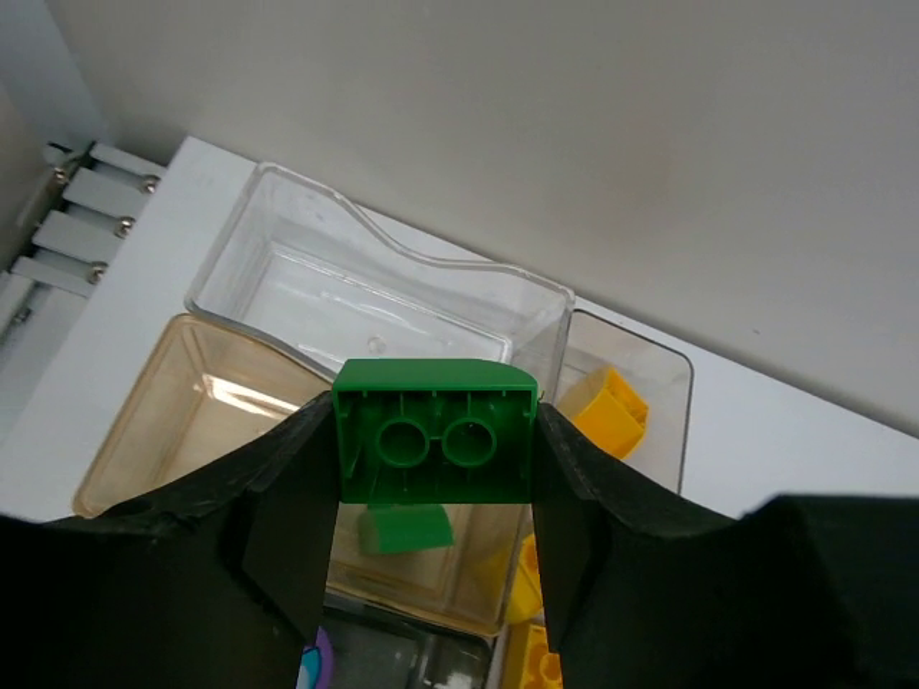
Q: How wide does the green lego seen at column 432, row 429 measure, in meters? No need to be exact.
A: 0.04 meters
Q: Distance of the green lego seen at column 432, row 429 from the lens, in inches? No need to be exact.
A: 5 inches
